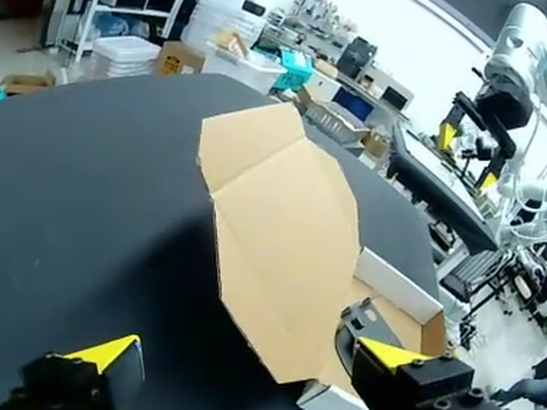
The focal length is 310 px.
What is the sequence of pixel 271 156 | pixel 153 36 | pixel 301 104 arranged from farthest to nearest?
1. pixel 153 36
2. pixel 301 104
3. pixel 271 156

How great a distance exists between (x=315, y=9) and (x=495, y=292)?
15.746 ft

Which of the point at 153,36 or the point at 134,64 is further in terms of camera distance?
the point at 153,36

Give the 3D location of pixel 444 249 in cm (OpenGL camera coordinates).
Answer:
(131.7, -31.0, -205.7)

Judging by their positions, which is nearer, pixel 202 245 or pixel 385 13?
pixel 202 245

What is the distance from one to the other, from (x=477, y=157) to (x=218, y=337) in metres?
1.533

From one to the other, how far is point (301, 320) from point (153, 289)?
0.113 metres

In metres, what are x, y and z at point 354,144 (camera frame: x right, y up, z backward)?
(0.396, 0.298, -1.426)

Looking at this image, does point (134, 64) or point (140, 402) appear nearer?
point (140, 402)

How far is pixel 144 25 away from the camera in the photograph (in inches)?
109.86

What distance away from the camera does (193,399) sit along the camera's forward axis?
0.160 metres

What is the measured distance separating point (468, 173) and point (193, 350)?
181.28 inches

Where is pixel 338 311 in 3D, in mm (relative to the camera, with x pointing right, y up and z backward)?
(54, -84, -229)

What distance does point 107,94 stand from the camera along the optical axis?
15.96 inches

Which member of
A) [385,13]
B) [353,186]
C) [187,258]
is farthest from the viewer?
[385,13]

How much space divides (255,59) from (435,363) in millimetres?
1403

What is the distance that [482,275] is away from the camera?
66.56 inches

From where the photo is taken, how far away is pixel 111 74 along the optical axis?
155.9 centimetres

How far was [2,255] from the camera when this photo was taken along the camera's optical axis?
0.155 metres

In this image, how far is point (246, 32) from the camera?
1.720 meters

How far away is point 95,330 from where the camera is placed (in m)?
0.161

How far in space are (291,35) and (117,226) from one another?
16.506ft

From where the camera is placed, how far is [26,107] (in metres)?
0.290
